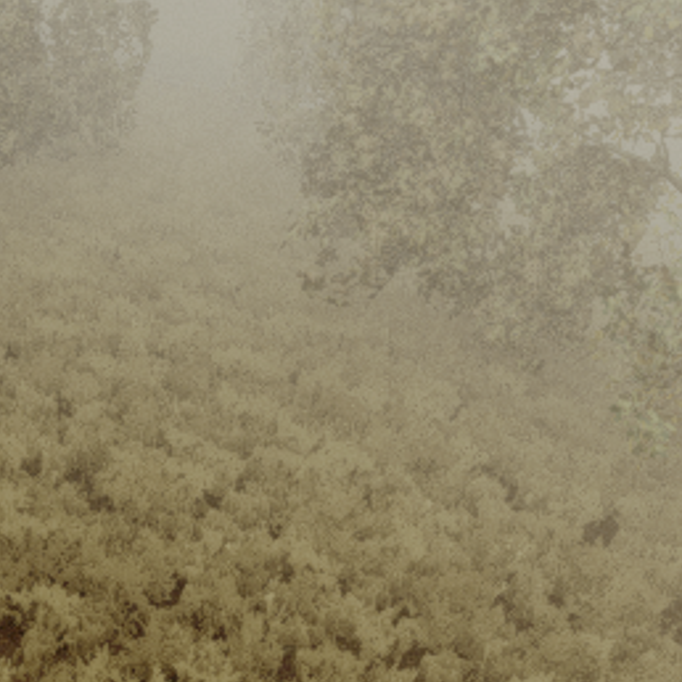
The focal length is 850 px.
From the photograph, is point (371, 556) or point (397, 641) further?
point (371, 556)

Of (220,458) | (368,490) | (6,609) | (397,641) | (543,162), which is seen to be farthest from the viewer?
(543,162)

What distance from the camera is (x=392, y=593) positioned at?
26.3 ft

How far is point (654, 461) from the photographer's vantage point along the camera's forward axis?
1119 centimetres

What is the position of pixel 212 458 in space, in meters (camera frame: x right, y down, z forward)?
(-1.35, 1.25, 8.77)

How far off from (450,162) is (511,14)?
1879 mm

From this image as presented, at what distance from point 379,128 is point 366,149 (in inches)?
21.8

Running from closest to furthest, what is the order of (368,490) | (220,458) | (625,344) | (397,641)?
1. (397,641)
2. (220,458)
3. (368,490)
4. (625,344)

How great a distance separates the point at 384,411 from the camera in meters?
11.1

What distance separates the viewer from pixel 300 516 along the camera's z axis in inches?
321

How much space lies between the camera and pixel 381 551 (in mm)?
8569

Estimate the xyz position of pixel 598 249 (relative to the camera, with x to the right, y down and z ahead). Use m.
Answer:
(3.12, -0.99, 12.09)

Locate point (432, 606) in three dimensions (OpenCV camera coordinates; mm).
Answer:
(779, 2316, 7306)

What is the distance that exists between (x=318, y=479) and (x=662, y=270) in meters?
4.44

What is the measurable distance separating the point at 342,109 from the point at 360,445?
4.77m

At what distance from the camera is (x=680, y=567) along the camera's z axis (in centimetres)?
875

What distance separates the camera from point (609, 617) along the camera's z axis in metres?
7.87

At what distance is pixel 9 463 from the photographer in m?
7.92

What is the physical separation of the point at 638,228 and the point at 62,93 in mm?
11820

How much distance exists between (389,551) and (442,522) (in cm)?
100

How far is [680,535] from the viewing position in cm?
946

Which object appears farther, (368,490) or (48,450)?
(368,490)

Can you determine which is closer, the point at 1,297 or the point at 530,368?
the point at 1,297
